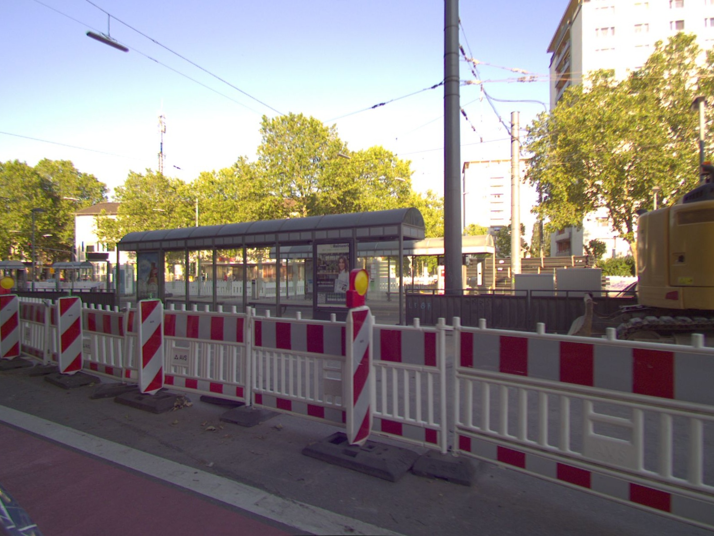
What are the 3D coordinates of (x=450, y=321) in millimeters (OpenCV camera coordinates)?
(2170, 1208, 10419)

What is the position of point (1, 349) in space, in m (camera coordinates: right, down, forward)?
(-6.94, 1.54, 8.50)

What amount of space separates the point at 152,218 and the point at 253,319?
54.0 m

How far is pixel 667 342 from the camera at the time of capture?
594 cm

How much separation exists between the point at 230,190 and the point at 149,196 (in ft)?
36.8

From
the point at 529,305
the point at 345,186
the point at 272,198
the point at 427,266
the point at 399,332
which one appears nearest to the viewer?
the point at 529,305

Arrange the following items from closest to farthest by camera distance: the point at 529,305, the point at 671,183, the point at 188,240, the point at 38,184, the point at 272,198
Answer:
the point at 529,305 → the point at 188,240 → the point at 671,183 → the point at 272,198 → the point at 38,184

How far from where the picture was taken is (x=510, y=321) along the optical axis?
9.72 metres

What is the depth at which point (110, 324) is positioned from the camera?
19.3 feet

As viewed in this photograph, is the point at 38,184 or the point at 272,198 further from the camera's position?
the point at 38,184

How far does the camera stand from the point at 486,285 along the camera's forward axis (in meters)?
9.89

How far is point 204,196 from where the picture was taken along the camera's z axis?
2530 inches

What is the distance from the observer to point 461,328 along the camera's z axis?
33.5 ft

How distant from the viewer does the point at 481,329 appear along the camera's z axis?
1001 centimetres

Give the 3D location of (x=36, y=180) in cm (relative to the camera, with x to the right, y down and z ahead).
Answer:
(-5580, -1486, 7591)

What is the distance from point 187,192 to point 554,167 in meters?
48.5

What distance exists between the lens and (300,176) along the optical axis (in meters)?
48.5

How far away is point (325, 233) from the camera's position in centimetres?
1207

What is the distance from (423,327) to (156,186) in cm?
5927

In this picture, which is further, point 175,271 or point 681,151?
point 681,151

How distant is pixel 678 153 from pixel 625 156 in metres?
3.24

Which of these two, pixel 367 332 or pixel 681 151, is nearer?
pixel 367 332

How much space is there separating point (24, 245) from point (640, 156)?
8781 cm
